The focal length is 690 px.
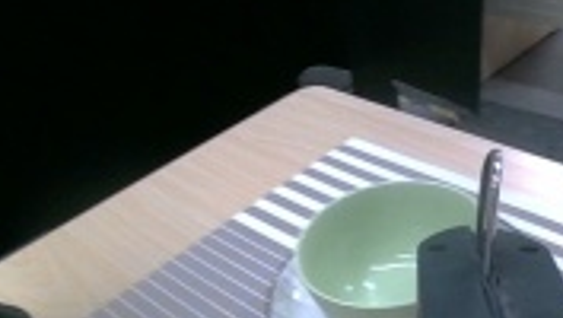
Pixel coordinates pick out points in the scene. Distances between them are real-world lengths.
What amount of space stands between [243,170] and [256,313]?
0.653 feet

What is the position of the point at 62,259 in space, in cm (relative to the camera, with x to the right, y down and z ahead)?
(-18.0, 8.6, 61.7)

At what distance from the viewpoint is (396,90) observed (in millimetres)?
1876

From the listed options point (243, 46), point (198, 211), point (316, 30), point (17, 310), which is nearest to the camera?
point (17, 310)

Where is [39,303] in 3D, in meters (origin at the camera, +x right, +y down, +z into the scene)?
(-0.185, 0.115, 0.574)

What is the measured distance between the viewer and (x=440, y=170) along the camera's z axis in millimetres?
593

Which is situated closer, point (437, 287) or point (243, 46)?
point (437, 287)

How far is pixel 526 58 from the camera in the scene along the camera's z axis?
2.136 meters

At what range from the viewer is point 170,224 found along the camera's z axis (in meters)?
0.624

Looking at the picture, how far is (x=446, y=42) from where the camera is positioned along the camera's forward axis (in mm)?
1612

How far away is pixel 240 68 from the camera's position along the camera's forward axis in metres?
1.777

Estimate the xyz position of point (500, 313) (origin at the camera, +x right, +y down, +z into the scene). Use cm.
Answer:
(2.7, 1.9, 8.1)

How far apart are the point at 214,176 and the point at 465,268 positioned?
1.931ft

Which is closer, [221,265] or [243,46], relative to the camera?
[221,265]

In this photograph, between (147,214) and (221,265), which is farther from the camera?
(147,214)

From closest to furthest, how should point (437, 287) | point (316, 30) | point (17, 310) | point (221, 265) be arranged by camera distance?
point (437, 287), point (17, 310), point (221, 265), point (316, 30)

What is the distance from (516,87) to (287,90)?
676mm

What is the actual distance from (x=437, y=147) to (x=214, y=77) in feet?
3.791

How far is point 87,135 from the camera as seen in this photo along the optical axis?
61.09 inches

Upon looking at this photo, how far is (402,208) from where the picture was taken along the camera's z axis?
18.42 inches

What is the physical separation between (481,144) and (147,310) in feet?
1.040

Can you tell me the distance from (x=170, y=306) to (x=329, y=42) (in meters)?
1.489

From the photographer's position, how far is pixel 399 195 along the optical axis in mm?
466
